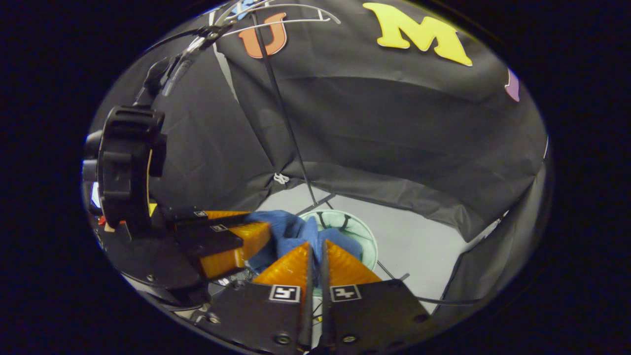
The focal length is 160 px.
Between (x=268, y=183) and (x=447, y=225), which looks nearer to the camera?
(x=447, y=225)

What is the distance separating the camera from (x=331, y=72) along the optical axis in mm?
426

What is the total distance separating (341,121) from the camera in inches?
23.09

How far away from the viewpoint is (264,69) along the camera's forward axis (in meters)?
0.496

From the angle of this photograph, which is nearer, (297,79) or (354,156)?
(297,79)

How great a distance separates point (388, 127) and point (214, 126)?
0.849 meters

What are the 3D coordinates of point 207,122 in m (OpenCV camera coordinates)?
(-0.579, -0.356, 0.627)

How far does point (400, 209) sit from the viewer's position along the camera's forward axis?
752 mm

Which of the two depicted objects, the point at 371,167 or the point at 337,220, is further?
the point at 371,167

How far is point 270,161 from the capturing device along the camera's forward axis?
1013 mm

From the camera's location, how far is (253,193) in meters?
0.984

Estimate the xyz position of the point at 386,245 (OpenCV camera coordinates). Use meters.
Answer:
(0.326, 0.342, 0.635)

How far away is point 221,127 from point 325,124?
0.569 metres

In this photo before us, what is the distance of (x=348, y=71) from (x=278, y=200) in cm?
86.1

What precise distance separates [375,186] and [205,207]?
1.119 meters

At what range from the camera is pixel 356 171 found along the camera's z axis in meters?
0.809

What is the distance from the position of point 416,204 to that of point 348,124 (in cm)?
58.3

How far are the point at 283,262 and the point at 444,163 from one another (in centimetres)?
74.7

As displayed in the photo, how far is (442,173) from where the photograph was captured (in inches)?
22.40

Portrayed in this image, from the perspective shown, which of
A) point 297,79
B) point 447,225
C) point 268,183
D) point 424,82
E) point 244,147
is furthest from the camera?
point 268,183

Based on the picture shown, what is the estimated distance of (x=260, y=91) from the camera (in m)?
0.614

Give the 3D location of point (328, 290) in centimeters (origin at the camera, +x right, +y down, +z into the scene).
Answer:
(0.6, 6.5, 6.4)

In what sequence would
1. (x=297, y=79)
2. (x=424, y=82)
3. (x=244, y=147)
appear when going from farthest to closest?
(x=244, y=147)
(x=297, y=79)
(x=424, y=82)
